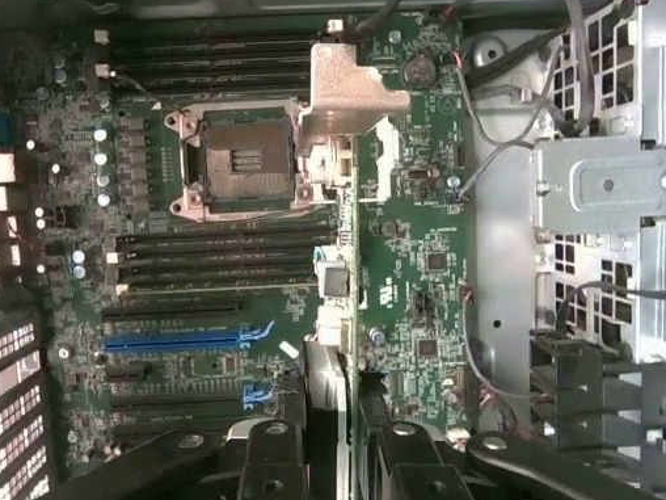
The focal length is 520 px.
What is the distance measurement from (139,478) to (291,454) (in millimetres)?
27

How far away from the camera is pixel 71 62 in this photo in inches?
12.48

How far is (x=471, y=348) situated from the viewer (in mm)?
363

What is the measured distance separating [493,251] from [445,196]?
0.058 meters

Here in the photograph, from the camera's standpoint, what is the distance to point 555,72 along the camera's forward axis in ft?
1.145

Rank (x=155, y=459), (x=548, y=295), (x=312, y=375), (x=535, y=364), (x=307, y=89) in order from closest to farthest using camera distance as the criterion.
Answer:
(x=155, y=459), (x=312, y=375), (x=535, y=364), (x=307, y=89), (x=548, y=295)

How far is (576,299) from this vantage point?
13.49 inches

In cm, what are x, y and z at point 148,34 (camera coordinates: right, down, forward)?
(-11.7, -13.7, 31.8)

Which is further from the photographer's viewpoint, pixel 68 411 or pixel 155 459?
pixel 68 411

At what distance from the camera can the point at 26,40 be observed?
31.3 centimetres

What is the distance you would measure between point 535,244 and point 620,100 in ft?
0.379

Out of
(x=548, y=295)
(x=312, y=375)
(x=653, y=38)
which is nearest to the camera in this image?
(x=312, y=375)

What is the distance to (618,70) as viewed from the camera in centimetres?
28.9

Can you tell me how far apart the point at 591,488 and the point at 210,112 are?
29.7cm

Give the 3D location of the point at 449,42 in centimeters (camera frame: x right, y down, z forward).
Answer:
(7.5, -13.5, 33.8)

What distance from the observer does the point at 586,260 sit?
1.077ft

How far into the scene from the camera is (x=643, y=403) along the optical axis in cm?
28.7

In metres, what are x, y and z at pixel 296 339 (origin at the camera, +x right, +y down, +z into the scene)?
(-0.025, 0.060, 0.347)

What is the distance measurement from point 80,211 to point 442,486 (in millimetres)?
309

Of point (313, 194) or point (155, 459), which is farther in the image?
point (313, 194)

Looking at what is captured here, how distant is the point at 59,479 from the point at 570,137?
0.390 metres

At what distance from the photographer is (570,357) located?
28.6 cm

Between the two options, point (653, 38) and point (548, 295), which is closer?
point (653, 38)
